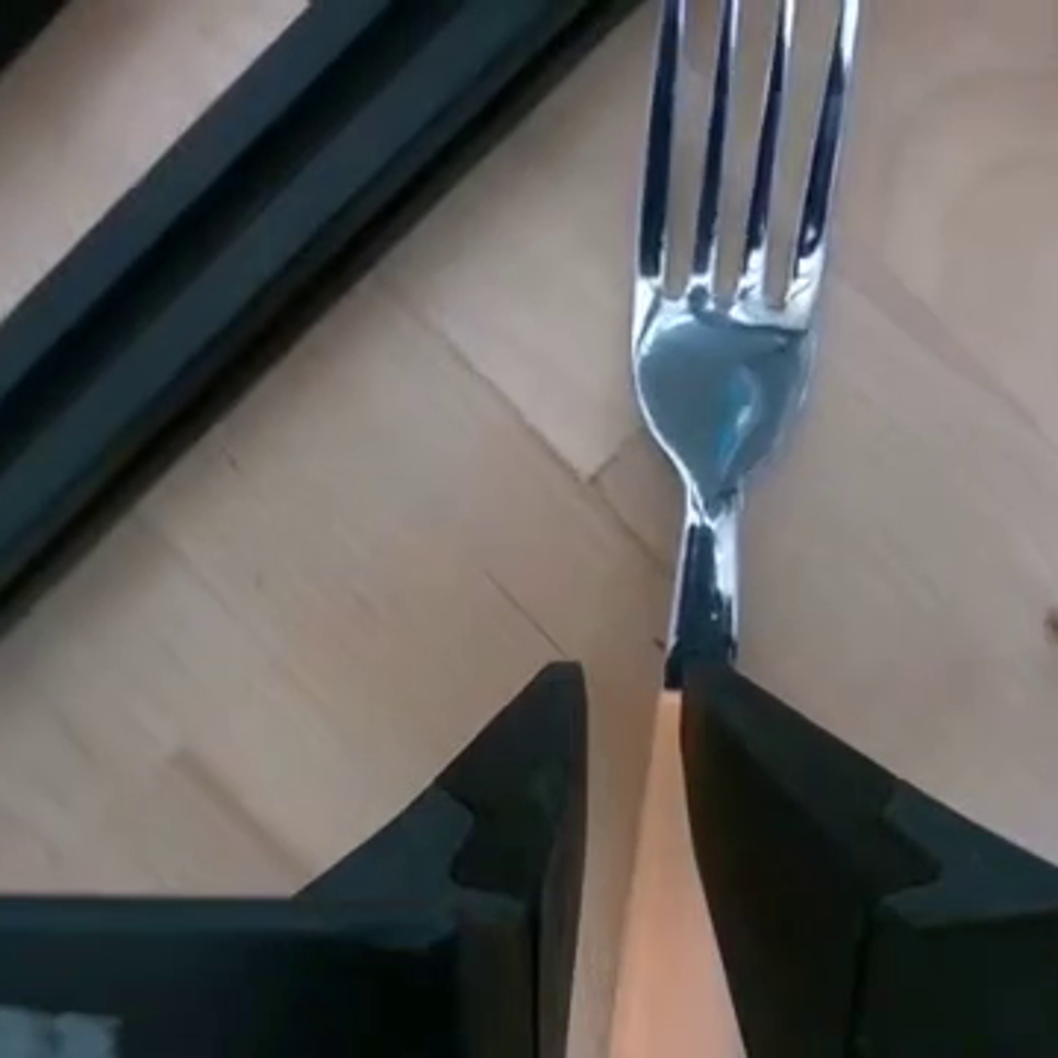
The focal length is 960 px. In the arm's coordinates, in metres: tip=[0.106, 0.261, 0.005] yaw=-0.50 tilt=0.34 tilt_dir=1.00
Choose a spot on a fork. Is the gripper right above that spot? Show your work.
Fork: at (730, 327)
Going straight down, the gripper lands at: (604, 679)
Gap right in the picture ≈ 0.015 m
Gap up in the picture ≈ 0.045 m
Picture right, in the arm's axes = (cos(yaw), sin(yaw)) = (cos(-0.50), sin(-0.50)) = (0.878, -0.479)
Picture up, in the arm's axes = (-sin(yaw), cos(yaw)) = (0.479, 0.878)
Move = gap right · picture right + gap up · picture up = 0.015 · (0.878, -0.479) + 0.045 · (0.479, 0.878) = (0.035, 0.032) m
New position = tip + move = (0.106, 0.261) + (0.035, 0.032) = (0.141, 0.293) m
Distance to move = √(0.035² + 0.032²) = 0.047 m
Lined up (within 0.02 m)? 0.047 ≥ 0.02, so no
